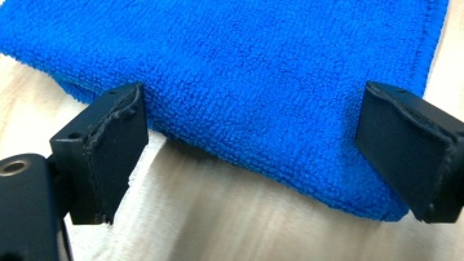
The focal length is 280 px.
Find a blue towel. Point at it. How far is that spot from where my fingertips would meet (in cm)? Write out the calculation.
Where the fingertips would meet: at (257, 111), depth ≈ 11.2 cm
Blue towel: at (252, 34), depth ≈ 10.7 cm
Ahead = object depth − fingertip depth = 10.7 − 11.2 = -0.5 cm
Right of the fingertips ≈ -0.2 cm
Down from the fingertips ≈ -2.9 cm
Straight-line distance = √(ahead² + right² + down²) = √((-0.5)² + (-0.2)² + (-2.9)²) = 2.9 cm
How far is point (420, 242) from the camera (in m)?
0.090
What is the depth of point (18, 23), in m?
0.100
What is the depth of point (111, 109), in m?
0.077
